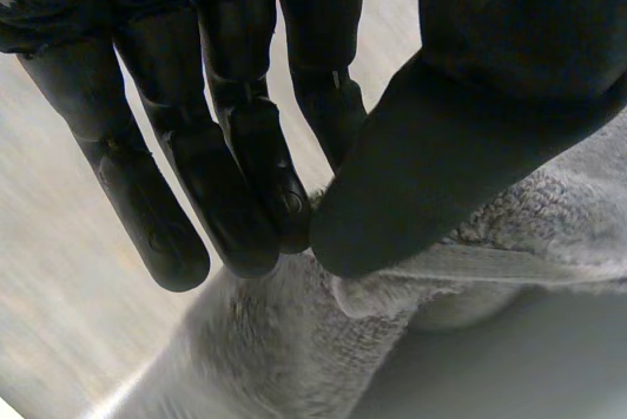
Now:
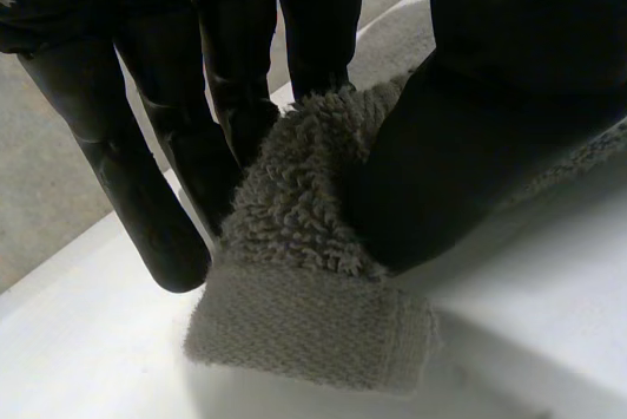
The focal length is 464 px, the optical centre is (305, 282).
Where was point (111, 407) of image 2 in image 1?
out of view
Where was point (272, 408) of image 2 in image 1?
out of view
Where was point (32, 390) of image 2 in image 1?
out of view
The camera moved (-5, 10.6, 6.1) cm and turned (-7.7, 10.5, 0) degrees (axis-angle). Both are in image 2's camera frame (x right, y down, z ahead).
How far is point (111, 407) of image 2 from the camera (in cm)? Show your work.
Same point in image 1: out of view, so can't triangulate
Depth ≈ 20.7 cm
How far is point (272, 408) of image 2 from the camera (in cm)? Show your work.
Same point in image 1: out of view, so can't triangulate
Depth ≈ 15.1 cm
